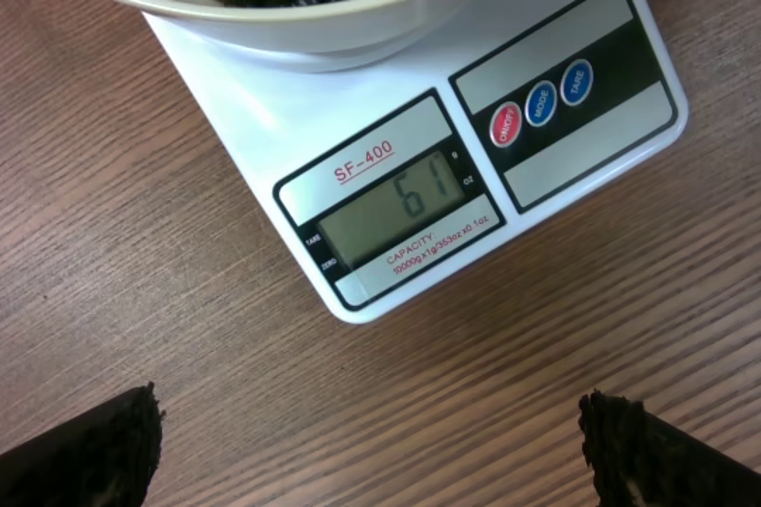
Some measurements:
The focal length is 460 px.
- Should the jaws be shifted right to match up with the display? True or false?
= True
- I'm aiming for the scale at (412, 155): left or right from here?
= right
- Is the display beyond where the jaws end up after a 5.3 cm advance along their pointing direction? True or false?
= True
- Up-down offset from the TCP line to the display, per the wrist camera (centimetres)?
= 2.1 up
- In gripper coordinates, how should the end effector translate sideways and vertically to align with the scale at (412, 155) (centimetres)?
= 1.1 right and 3.3 up
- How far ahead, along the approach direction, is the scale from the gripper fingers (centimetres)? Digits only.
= 9.0
